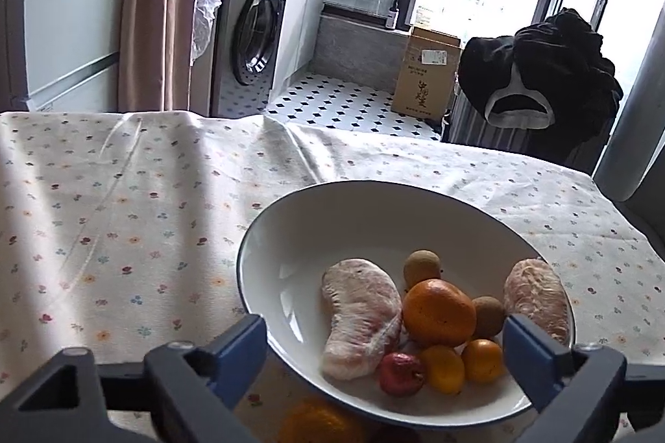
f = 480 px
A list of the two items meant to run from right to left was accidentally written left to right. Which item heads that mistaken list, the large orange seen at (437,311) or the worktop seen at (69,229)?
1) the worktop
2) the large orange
1

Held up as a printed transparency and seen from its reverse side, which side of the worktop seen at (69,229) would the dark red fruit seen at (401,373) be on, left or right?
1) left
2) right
1

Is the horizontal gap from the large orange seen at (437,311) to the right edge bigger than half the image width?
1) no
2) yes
1

